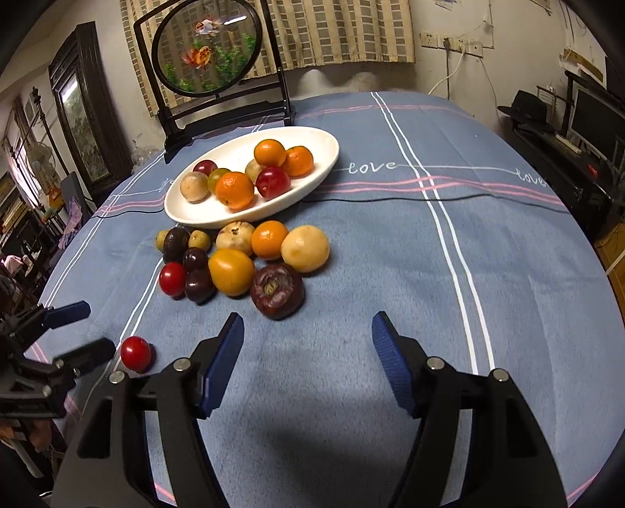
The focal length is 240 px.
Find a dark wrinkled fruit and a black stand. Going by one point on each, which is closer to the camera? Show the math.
Dark wrinkled fruit: pixel (277, 291), depth ≈ 17.3 cm
Black stand: pixel (211, 74), depth ≈ 43.3 cm
Comparison: 17.3 < 43.3
Closer to the camera: dark wrinkled fruit
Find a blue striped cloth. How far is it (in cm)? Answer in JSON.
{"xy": [449, 254], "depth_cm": 18.5}
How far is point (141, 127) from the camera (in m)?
1.154
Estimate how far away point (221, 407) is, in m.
0.133
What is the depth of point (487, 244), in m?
0.179
